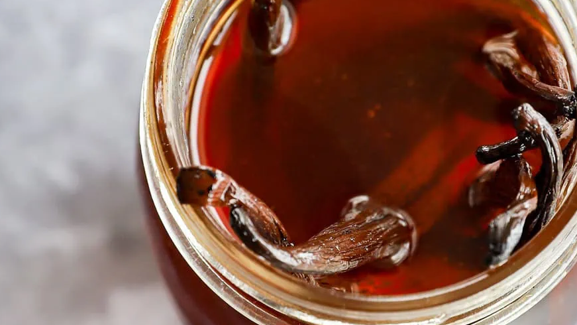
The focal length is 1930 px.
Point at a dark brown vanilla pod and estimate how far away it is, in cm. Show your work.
Pixel: (322, 247)
Edge pixels: (179, 197), (411, 253)
Apparent size = √((411 − 179)² + (253 − 197)²) = 239 px
Physical size ≈ 3.5 cm
Distance = focal length × physical size ÷ apparent size = 1930 × 3.5 ÷ 239 = 28.3 cm
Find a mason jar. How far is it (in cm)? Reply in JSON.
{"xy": [348, 322], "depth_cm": 28.5}
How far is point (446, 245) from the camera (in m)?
0.303
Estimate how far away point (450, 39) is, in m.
0.313
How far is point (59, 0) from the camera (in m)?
0.424
